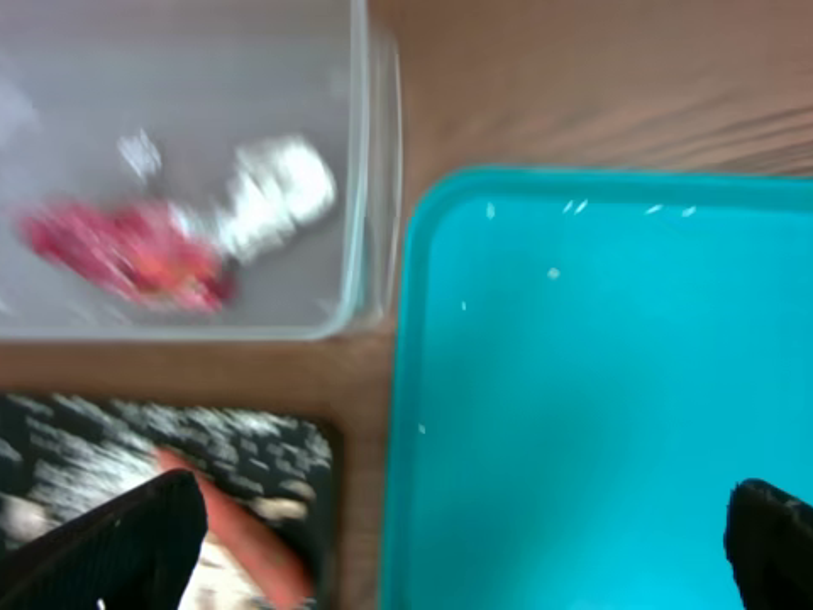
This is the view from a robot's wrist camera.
Input: fingertips to the large teal tray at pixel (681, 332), forward component along the gripper's pointing direction only? In m, please. Round it.
Output: about 0.21 m
Input: Which direction and how far sideways to align the fingertips with the large teal tray? In m, please. Round it.
Output: right 0.13 m
